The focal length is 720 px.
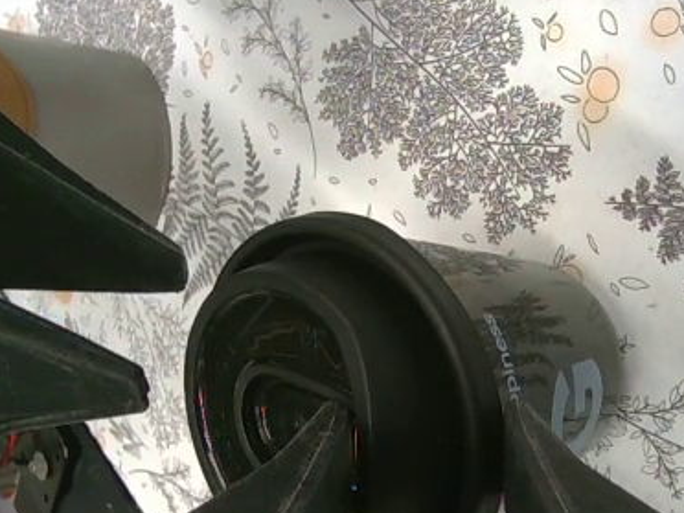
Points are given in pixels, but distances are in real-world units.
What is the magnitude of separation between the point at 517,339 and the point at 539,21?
11.8 centimetres

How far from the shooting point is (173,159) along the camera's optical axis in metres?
0.381

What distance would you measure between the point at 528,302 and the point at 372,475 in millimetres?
73

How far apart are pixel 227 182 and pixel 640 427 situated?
0.721 ft

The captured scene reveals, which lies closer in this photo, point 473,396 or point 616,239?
point 473,396

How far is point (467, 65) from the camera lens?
0.251m

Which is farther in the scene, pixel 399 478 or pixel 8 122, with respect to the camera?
pixel 8 122

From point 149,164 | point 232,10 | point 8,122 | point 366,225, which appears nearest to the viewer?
point 366,225

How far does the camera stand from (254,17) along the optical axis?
332 millimetres

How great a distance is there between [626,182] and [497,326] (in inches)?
3.21

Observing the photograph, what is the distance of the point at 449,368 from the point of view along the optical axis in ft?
0.443

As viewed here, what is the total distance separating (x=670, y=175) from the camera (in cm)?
20.0

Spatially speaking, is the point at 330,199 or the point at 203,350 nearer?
the point at 203,350

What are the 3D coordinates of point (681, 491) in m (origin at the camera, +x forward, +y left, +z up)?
(0.197, -0.100, -0.069)

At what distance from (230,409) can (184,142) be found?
227 mm

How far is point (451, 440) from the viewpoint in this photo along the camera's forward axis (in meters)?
0.135

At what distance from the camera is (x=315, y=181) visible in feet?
1.006

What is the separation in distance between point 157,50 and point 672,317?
292mm

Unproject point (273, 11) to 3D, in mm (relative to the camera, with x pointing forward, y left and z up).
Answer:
(323, 28, 103)

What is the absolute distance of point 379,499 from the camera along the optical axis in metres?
0.128

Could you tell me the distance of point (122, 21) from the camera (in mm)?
411

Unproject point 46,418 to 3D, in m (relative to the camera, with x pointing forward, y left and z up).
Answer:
(0.172, 0.067, -0.038)

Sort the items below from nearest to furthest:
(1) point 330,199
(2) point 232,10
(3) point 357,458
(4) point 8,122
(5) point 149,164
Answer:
(3) point 357,458 → (4) point 8,122 → (1) point 330,199 → (2) point 232,10 → (5) point 149,164
